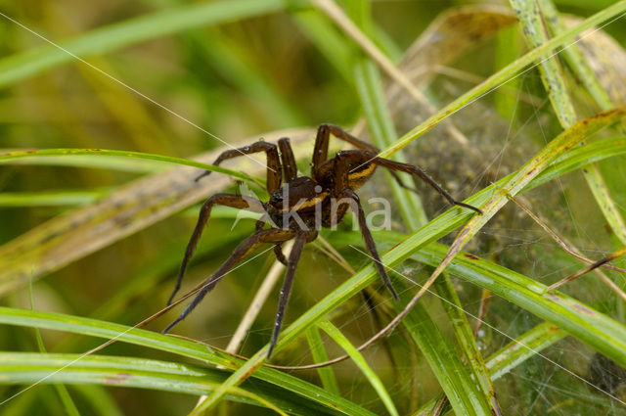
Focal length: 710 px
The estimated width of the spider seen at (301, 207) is 1.7 in.
